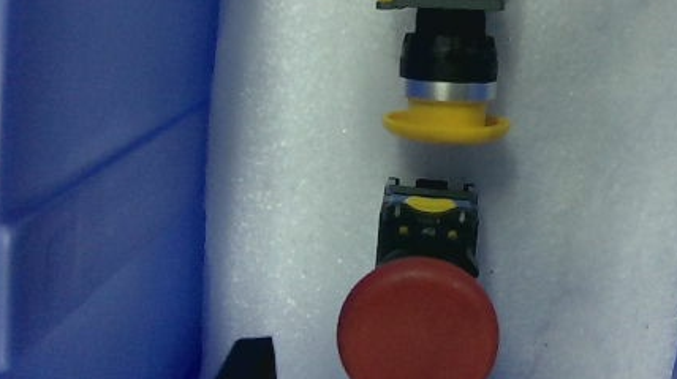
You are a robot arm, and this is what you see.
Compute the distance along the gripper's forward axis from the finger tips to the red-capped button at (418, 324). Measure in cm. 1.0
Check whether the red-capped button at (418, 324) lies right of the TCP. no
